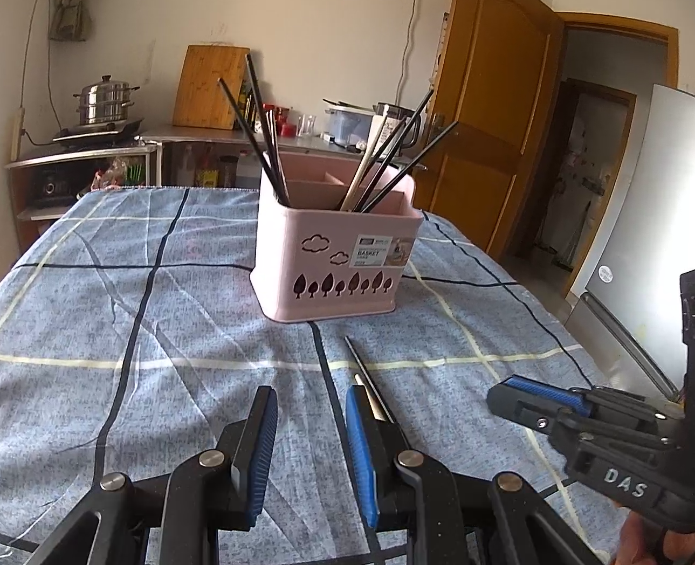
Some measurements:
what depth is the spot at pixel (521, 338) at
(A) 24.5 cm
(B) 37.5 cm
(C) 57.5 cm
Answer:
B
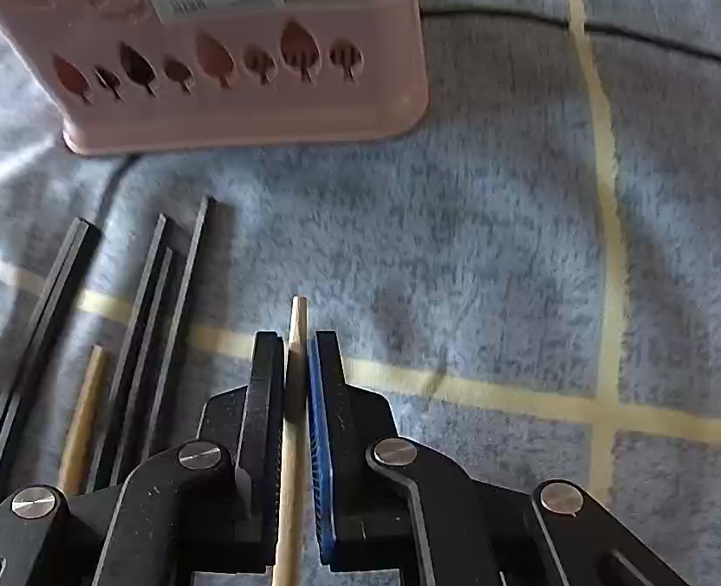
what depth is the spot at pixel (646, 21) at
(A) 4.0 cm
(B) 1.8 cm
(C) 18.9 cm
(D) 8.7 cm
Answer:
C
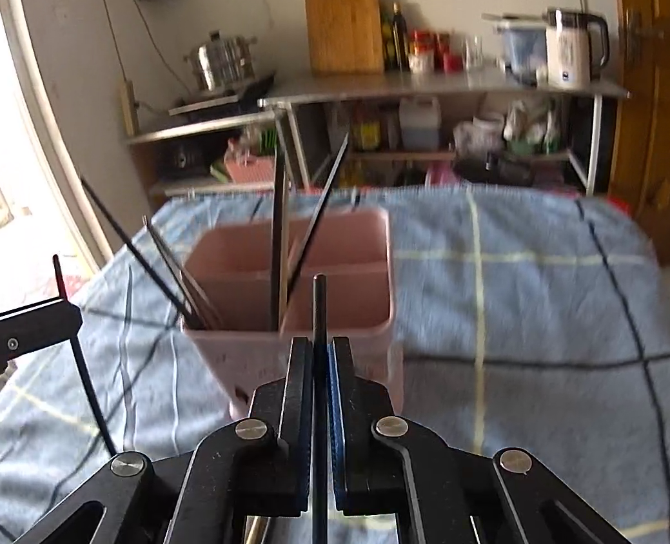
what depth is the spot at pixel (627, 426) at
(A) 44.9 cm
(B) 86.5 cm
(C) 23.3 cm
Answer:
C
